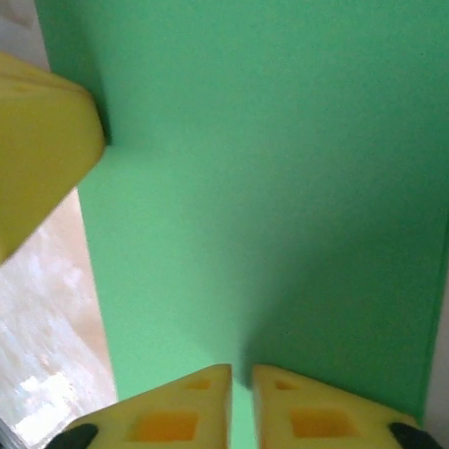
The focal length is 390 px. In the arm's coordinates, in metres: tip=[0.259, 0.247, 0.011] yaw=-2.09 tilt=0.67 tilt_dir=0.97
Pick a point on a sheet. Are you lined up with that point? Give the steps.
Sheet: at (273, 194)
Spot straight below the gripper: (248, 381)
Gap right in the picture: about 0.006 m
Gap up in the picture: about 0.048 m
Picture right, in the arm's axes = (cos(yaw), sin(yaw)) = (cos(-2.09), sin(-2.09)) = (-0.496, -0.868)
Picture up, in the arm's axes = (-sin(yaw), cos(yaw)) = (0.868, -0.496)
Move = gap right * picture right + gap up * picture up = 0.006 * (-0.496, -0.868) + 0.048 * (0.868, -0.496) = (0.039, -0.029) m
Goal = tip + move = (0.259, 0.247) + (0.039, -0.029) = (0.298, 0.218) m
Distance to move = sqrt(0.039^2 + (-0.029)^2) = 0.049 m
Lined up (within 0.02 m)? 0.049 >= 0.02, so no
